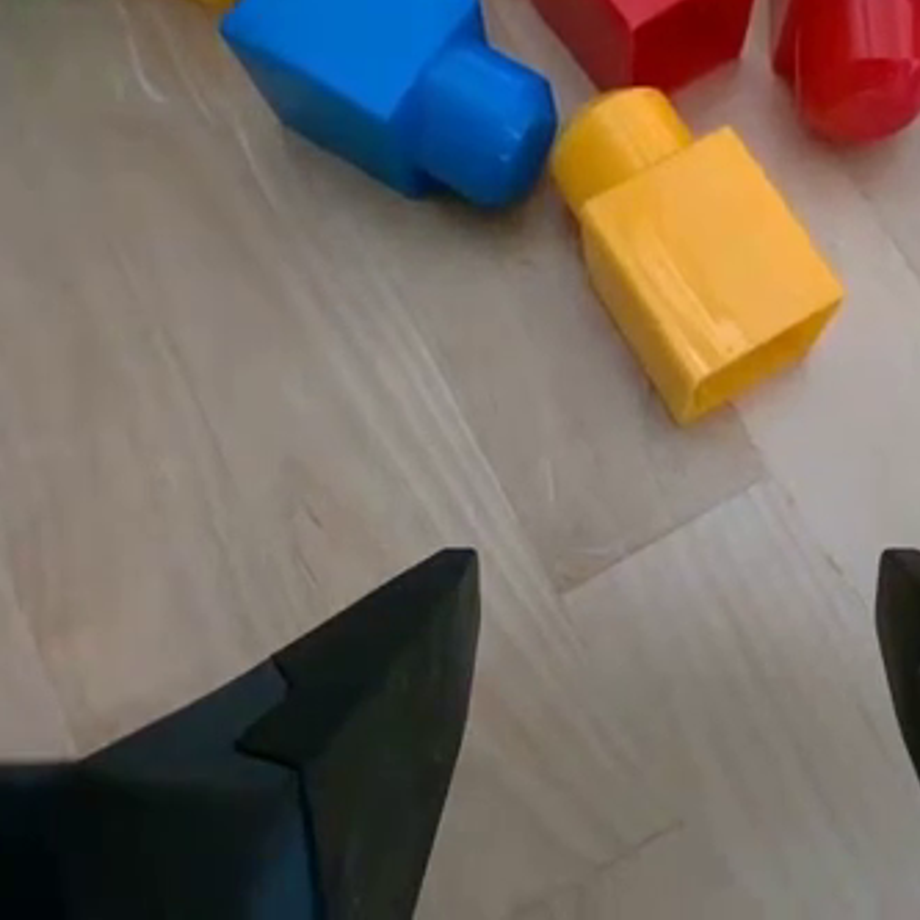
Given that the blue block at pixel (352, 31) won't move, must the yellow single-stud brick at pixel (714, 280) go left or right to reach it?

Left

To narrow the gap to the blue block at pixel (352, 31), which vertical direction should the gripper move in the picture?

Up

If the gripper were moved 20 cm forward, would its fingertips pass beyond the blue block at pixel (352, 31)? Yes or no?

Yes

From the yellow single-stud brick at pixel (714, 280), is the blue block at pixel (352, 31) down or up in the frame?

Up

